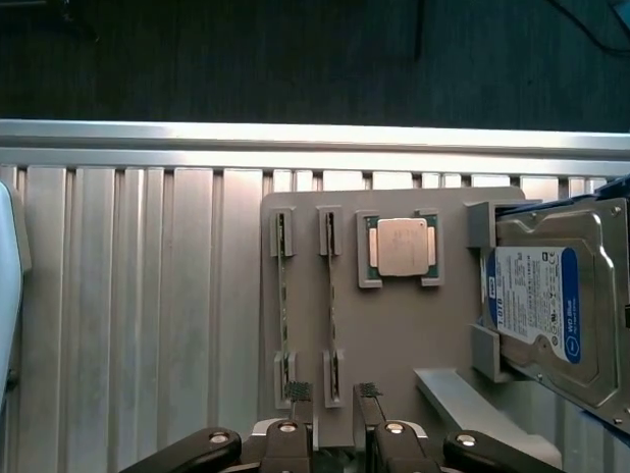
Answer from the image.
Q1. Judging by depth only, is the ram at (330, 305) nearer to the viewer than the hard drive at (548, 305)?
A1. no

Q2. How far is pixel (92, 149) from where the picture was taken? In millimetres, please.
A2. I'd say 322 millimetres.

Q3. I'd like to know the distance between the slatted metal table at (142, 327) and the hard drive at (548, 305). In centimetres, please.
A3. The distance is about 28.7 centimetres.

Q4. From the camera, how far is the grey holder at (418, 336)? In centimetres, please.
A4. Roughly 31.2 centimetres.

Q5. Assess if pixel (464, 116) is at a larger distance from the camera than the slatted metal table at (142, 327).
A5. yes

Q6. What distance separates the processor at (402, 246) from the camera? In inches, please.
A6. The processor at (402, 246) sits about 11.8 inches away.

